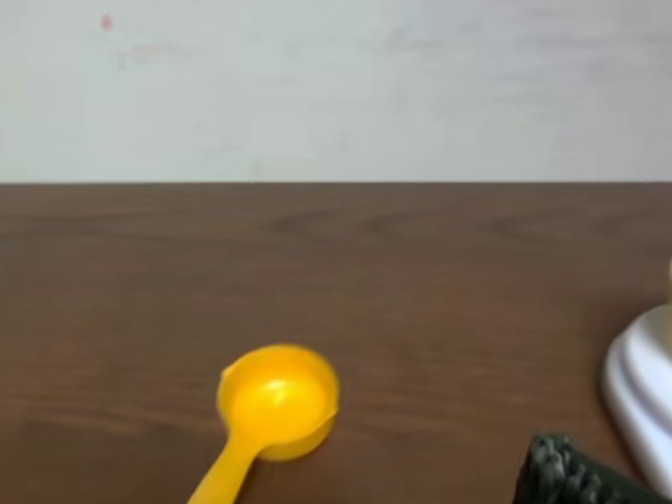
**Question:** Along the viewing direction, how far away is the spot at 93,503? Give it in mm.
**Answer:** approx. 266 millimetres

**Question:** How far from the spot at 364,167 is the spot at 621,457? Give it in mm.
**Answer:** approx. 383 millimetres

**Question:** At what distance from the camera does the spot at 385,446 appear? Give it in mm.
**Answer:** approx. 307 millimetres

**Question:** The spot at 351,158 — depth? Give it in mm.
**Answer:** approx. 613 millimetres

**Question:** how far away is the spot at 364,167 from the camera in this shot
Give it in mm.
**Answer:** approx. 618 millimetres

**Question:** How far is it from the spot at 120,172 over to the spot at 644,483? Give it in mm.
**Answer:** approx. 541 millimetres

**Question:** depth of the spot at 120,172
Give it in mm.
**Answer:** approx. 612 millimetres

